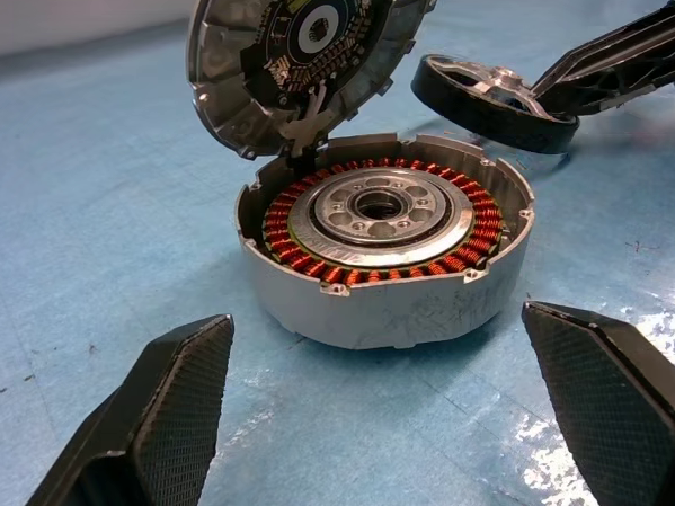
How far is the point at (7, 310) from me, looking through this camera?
15.9 cm.
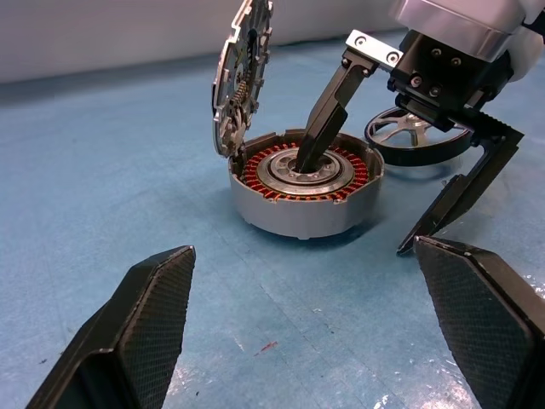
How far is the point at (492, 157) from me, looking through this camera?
16.3 cm.
